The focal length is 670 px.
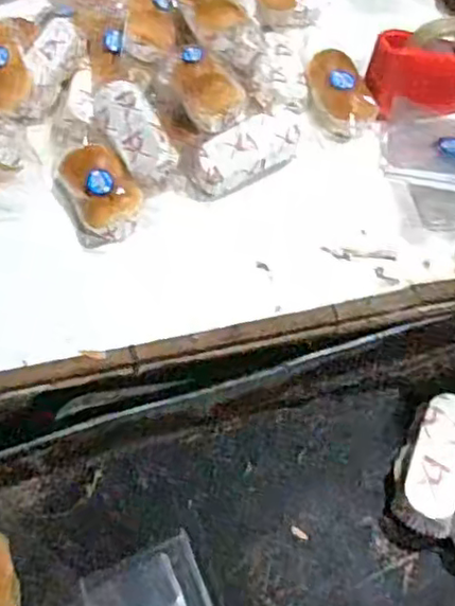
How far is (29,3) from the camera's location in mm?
1004

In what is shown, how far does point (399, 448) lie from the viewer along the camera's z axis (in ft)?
2.47

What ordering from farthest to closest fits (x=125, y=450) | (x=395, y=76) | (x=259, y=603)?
1. (x=395, y=76)
2. (x=125, y=450)
3. (x=259, y=603)

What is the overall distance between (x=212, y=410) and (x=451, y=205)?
36.5 cm

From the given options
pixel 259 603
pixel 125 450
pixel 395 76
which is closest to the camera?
pixel 259 603

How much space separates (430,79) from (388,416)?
0.43m

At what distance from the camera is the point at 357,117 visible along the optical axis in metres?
0.86

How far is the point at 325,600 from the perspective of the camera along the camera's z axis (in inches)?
26.55

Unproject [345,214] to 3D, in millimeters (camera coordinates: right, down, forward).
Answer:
(136, -105, 787)

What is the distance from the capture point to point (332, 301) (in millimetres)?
723

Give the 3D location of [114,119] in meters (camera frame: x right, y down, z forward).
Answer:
(-0.139, -0.225, 0.792)

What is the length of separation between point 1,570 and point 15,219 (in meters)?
0.37

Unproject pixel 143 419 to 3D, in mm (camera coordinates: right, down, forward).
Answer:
(-92, 122, 744)

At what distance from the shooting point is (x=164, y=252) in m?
0.75

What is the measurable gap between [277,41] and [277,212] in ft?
0.96

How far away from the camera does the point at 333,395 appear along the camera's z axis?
776mm

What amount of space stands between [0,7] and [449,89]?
0.69 m

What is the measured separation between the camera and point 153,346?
0.68 metres

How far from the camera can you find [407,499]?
2.260 ft

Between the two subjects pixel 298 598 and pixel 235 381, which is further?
pixel 235 381

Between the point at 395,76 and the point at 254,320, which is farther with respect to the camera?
the point at 395,76

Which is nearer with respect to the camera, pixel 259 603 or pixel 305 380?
pixel 259 603

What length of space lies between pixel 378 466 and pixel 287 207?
0.969ft
